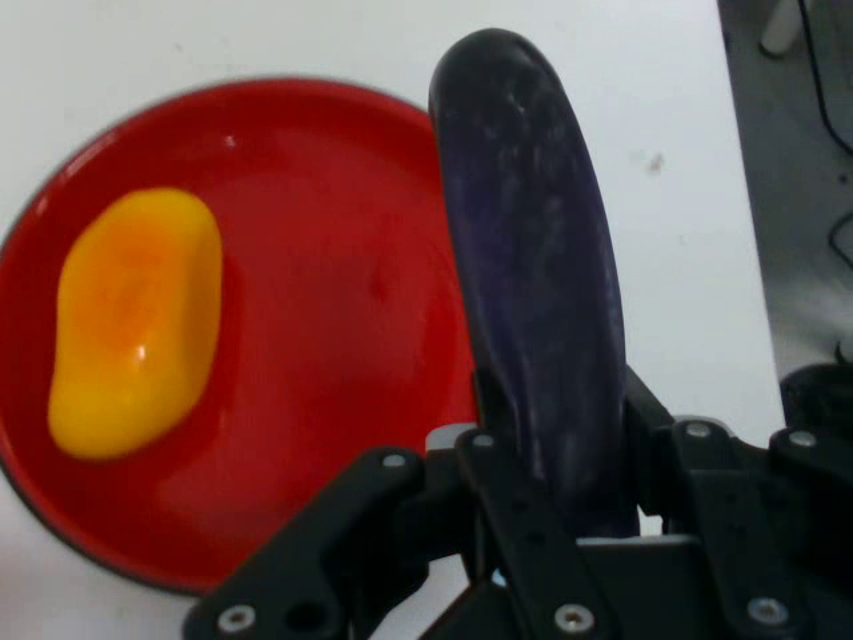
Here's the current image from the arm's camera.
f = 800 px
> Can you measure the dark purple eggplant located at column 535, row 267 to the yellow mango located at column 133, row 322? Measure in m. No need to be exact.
approximately 0.21 meters
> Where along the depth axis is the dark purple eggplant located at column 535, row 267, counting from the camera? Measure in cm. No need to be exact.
approximately 18 centimeters
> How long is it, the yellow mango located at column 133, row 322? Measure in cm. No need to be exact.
approximately 11 centimeters
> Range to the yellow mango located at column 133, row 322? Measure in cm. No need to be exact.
approximately 33 centimeters
